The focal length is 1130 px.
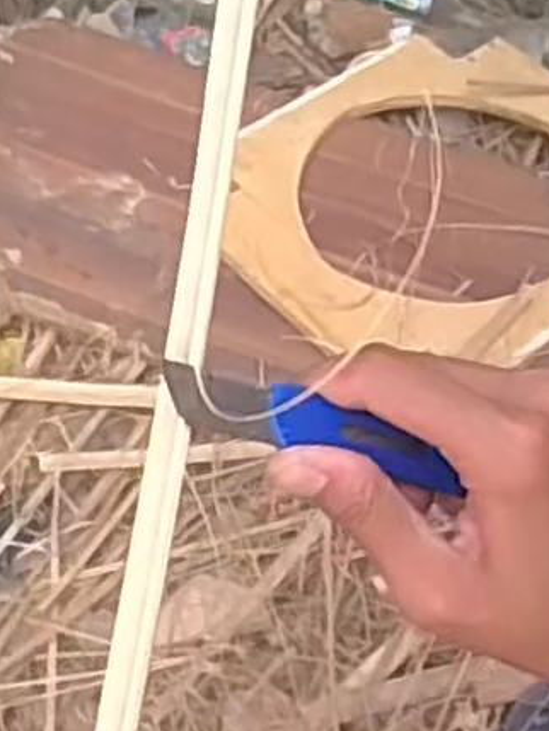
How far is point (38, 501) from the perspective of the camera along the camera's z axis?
3.534 ft

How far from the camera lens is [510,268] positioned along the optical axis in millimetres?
1210

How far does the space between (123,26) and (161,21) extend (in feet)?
0.178

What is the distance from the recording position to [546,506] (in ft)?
1.057

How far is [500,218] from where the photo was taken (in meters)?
1.224

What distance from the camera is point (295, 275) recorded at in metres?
1.201

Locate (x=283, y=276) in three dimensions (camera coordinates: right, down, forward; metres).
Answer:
(0.011, -0.092, 1.202)

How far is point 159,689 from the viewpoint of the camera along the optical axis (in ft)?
3.079

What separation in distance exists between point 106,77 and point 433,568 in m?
1.217

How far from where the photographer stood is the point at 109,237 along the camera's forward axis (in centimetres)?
128.7

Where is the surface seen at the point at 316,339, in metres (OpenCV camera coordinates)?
(0.043, -0.024, 1.129)

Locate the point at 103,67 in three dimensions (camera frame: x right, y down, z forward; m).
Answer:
(-0.214, -0.373, 1.459)

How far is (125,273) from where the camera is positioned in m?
1.238

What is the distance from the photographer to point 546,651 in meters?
0.339
